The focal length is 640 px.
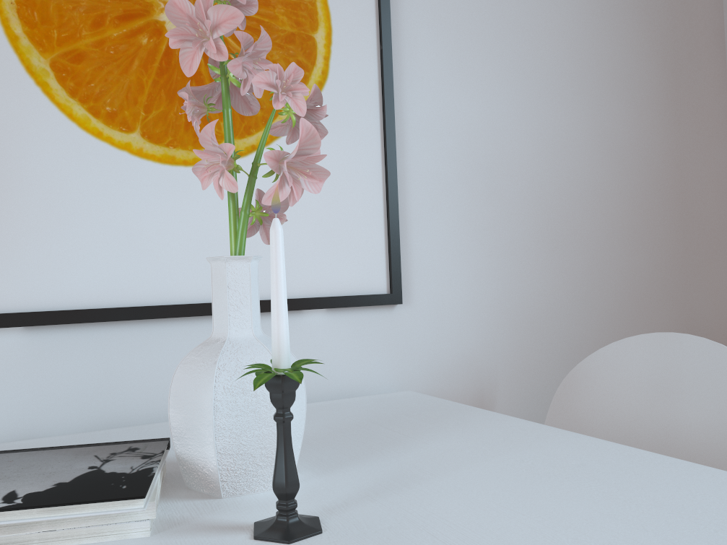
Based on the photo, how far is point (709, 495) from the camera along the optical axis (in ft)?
1.96

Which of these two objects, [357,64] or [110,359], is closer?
[110,359]

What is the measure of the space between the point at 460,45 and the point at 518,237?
1.37 ft

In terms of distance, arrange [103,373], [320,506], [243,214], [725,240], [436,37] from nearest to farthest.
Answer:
[320,506] → [243,214] → [103,373] → [436,37] → [725,240]

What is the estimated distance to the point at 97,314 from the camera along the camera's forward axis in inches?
38.0

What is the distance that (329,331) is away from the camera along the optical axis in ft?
3.82

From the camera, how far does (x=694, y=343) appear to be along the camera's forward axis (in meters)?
1.08

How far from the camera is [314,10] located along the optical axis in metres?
1.16

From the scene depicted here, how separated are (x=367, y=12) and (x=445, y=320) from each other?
2.01 ft

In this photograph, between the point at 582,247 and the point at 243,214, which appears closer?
the point at 243,214

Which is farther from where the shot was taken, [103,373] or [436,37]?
[436,37]

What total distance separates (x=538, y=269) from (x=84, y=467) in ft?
3.43

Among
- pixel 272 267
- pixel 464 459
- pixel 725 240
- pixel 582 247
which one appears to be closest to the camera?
pixel 272 267

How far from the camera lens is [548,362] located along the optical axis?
1.41 metres

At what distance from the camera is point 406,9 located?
49.7 inches

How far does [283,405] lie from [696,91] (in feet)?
5.16

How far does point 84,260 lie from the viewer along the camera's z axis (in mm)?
965

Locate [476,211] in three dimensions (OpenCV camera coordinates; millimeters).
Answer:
(232, -127, 1328)

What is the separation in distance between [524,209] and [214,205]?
2.23 ft

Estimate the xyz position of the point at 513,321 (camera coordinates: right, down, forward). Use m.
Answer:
(0.32, 0.10, 1.37)

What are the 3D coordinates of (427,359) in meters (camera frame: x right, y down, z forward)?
(0.13, 0.17, 1.26)

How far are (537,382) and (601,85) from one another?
0.71 m

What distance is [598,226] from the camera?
4.89ft
